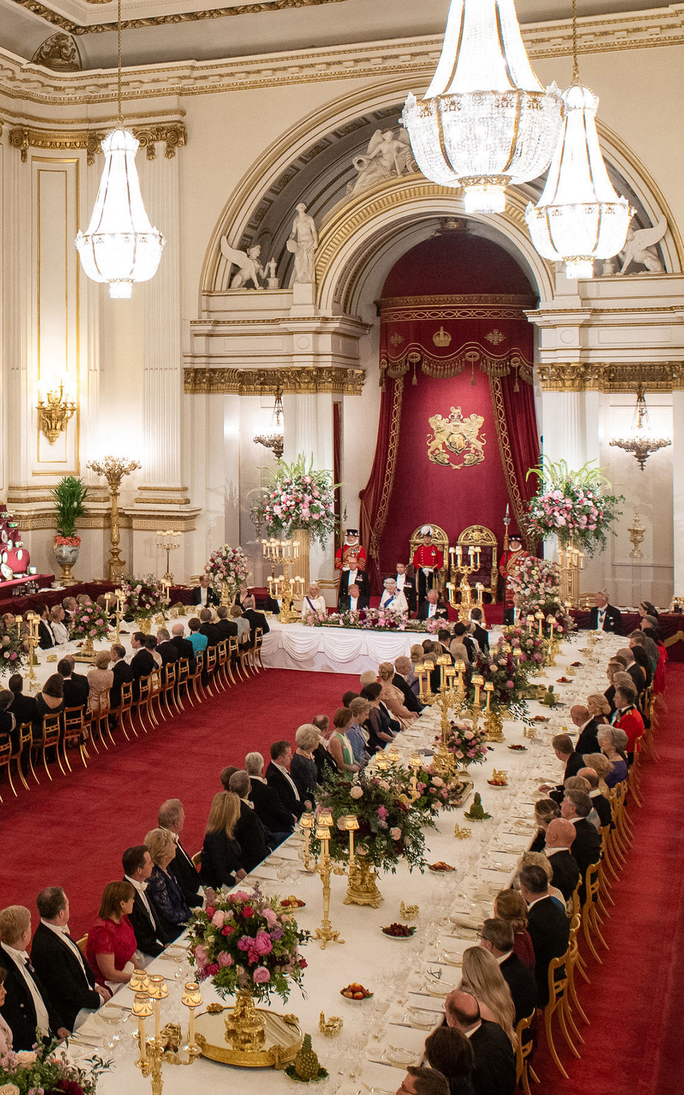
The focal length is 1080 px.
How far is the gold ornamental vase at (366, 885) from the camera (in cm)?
663.7
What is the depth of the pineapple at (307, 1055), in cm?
482.0
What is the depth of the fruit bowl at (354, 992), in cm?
552.3
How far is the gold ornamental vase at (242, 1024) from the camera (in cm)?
501.2
